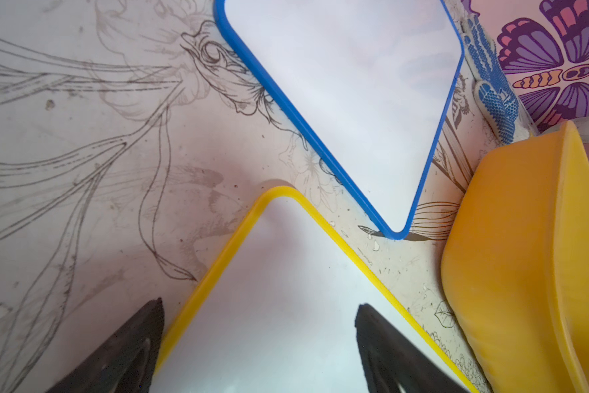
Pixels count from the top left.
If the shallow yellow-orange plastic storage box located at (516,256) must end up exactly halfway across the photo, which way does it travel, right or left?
left
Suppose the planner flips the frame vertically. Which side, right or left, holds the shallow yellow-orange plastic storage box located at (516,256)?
right
